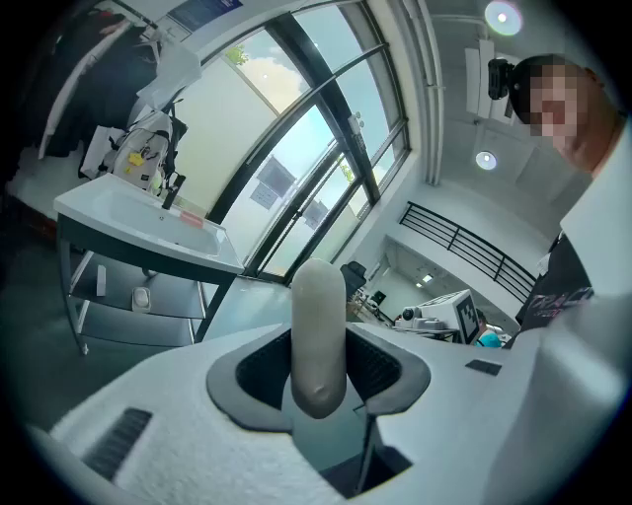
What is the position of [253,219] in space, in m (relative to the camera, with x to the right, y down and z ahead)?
(-0.748, -0.381, 1.697)

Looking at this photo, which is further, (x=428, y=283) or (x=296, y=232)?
(x=428, y=283)

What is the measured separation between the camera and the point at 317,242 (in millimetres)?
2594

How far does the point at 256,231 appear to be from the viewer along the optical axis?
1.81 metres

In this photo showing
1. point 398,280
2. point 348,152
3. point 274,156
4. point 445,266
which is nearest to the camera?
point 274,156

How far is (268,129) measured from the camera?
1236 mm

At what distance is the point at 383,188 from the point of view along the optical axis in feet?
10.63

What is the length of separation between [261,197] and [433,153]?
4464 millimetres

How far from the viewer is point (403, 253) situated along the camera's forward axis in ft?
14.76

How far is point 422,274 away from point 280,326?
592.1 cm

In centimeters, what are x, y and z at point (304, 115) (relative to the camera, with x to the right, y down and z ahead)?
(-12.6, -156.7, 137.2)

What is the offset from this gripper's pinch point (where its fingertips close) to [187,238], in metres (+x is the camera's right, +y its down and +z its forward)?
(-0.623, -0.115, 0.475)

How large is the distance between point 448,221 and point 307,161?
13.392 feet

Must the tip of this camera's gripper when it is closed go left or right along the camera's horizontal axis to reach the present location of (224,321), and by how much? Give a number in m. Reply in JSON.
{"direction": "left", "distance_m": 0.845}

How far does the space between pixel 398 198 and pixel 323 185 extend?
2.42 metres

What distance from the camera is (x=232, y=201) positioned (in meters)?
1.38

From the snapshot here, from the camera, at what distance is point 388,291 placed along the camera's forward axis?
5.46 m

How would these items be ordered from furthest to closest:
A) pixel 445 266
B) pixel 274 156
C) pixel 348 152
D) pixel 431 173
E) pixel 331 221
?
pixel 431 173 → pixel 445 266 → pixel 331 221 → pixel 348 152 → pixel 274 156

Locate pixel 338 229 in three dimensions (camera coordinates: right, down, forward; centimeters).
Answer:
(45.4, -43.8, 294.9)

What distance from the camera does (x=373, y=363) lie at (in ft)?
0.20

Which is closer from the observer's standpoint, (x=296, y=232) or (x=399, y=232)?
(x=296, y=232)

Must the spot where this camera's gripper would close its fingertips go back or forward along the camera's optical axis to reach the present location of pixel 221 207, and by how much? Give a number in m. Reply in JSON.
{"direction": "forward", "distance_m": 1.225}

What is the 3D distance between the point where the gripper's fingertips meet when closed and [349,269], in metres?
2.38

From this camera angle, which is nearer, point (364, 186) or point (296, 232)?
point (296, 232)

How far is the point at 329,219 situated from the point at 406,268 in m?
4.04

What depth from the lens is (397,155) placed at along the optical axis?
317.2 cm

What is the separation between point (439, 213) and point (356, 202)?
271.6cm
